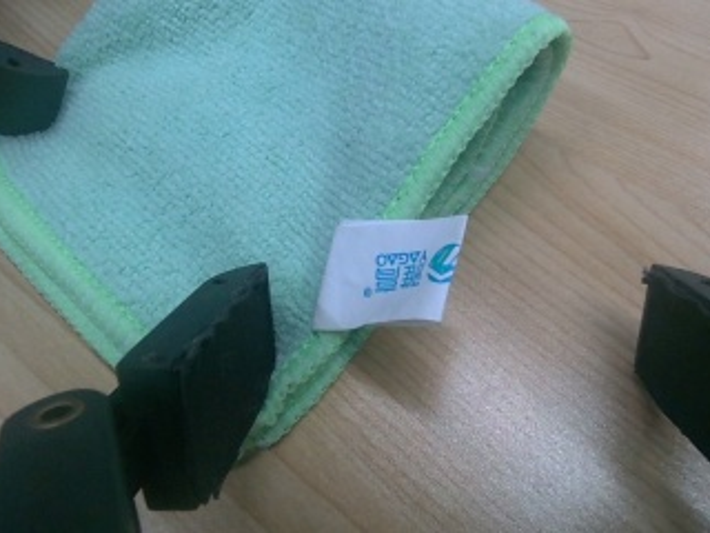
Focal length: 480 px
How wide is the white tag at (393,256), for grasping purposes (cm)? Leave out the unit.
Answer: 2.3
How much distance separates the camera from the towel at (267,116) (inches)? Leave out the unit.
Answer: 4.1
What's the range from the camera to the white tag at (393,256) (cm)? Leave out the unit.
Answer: 8.4
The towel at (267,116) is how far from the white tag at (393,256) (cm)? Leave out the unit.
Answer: 4.6
